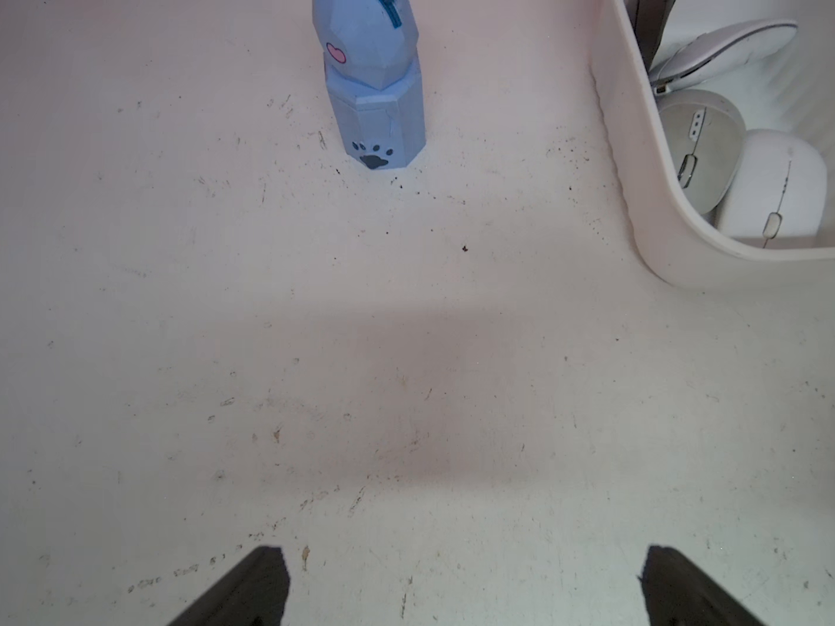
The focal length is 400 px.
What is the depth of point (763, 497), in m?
0.225
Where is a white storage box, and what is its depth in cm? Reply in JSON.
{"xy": [822, 92], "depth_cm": 27.5}
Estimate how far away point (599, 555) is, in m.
0.213
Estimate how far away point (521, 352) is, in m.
0.246
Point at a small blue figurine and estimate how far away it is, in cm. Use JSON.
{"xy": [368, 30], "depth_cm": 20.5}
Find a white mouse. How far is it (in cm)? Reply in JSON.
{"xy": [772, 207], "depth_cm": 25.0}
